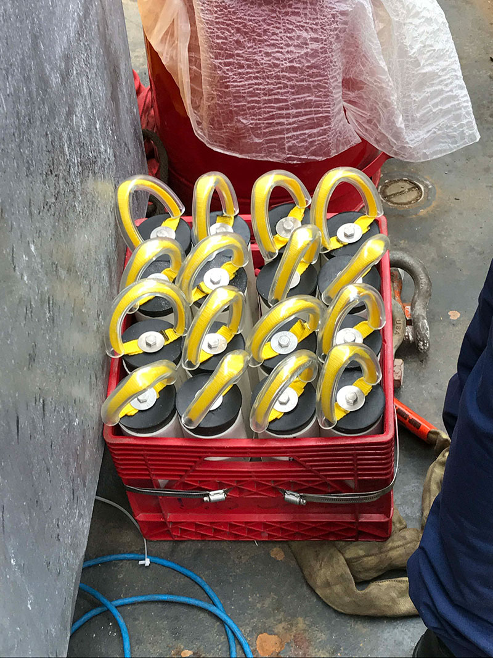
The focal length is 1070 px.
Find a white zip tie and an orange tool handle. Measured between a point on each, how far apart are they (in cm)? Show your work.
White zip tie: pixel (134, 521), depth ≈ 134.9 cm
Orange tool handle: pixel (415, 422), depth ≈ 137.1 cm
Difference in the image plane ≈ 37.8 cm
Depth difference = 137.1 − 134.9 = 2.2 cm
Straight-line distance = √(difference in the image plane² + depth difference²) = √(37.8² + 2.2²) = 37.9 cm
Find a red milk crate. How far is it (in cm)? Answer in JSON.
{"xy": [264, 478], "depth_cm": 120.0}
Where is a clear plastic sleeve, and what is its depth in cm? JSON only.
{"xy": [264, 206], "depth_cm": 125.5}
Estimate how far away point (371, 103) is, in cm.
139.4
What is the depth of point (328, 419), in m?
1.14
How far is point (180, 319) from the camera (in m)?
1.22
